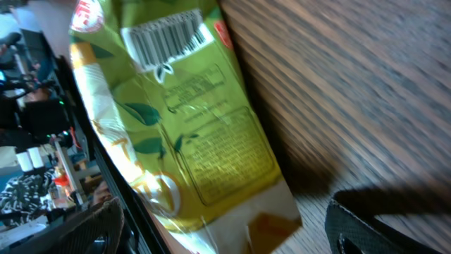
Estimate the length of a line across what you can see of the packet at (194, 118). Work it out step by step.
Actual span ≈ 6.0 cm
Endpoints: (107, 152), (247, 98)
Apparent span = √((247 − 107)² + (152 − 98)²) = 150 px
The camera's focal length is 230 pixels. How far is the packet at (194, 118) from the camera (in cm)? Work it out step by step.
Distance from the camera = focal length × actual span / apparent span = 230 × 6.0 / 150 = 9.2 cm
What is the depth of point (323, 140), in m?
0.09
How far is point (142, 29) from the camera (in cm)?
9.2
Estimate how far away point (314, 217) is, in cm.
10.5
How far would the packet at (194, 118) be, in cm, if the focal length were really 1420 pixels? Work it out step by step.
Distance from the camera = focal length × actual span / apparent span = 1420 × 6.0 / 150 = 56.8 cm
